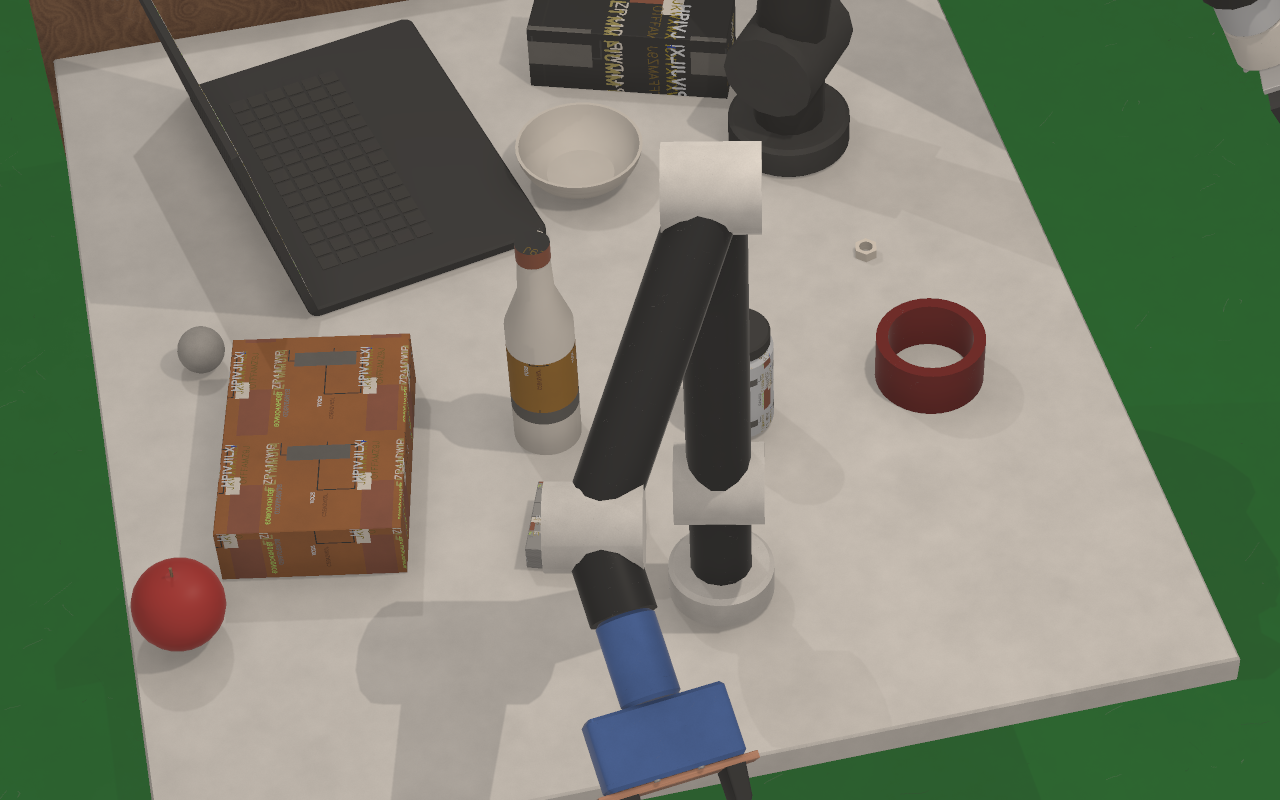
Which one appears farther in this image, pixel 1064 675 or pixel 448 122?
pixel 448 122

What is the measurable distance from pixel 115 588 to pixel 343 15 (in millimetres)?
868

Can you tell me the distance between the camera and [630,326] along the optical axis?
2.18 metres

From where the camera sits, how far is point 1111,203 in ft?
13.06

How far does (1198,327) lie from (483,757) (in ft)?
5.49

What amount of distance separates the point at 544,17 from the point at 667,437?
514 mm

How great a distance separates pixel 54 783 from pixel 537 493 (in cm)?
105.6

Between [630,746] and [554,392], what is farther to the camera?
[554,392]

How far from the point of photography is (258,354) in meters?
2.66

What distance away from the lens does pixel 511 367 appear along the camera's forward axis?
258.5cm

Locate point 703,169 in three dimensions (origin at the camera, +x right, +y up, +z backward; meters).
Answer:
(0.046, 0.166, -2.155)

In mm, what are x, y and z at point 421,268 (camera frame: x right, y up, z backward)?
(-204, 123, -2797)

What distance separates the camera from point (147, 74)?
3020mm

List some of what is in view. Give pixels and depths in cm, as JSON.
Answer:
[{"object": "ball", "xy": [201, 349], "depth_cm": 270.0}, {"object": "box", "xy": [632, 45], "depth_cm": 292.9}]

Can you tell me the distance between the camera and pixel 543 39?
9.645 ft

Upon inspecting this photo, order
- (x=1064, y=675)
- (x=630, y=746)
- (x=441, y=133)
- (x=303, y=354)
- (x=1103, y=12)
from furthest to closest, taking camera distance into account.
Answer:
(x=1103, y=12) > (x=441, y=133) > (x=303, y=354) > (x=1064, y=675) > (x=630, y=746)

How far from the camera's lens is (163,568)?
97.60 inches

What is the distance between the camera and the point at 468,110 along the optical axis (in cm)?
294.7
